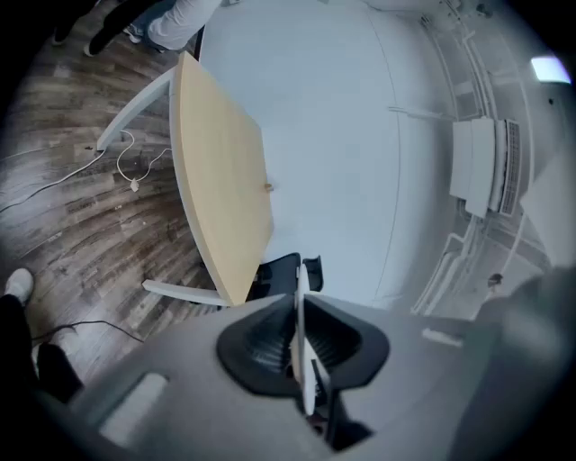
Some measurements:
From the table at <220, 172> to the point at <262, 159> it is seventy centimetres.
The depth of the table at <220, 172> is forty-eight centimetres.
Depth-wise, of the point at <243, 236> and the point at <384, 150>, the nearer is the point at <243, 236>.
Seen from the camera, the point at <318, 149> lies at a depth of one hundred eleven centimetres.
